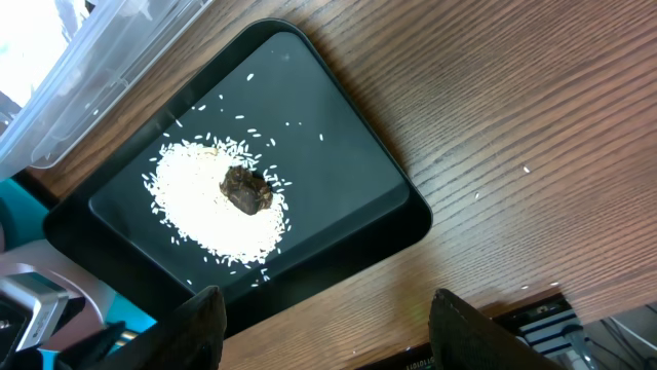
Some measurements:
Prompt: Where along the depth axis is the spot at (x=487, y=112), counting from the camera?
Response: About 0.242m.

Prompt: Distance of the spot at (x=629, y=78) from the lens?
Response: About 0.226m.

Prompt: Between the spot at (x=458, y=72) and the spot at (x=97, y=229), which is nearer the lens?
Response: The spot at (x=458, y=72).

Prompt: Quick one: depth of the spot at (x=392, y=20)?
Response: About 0.216m.

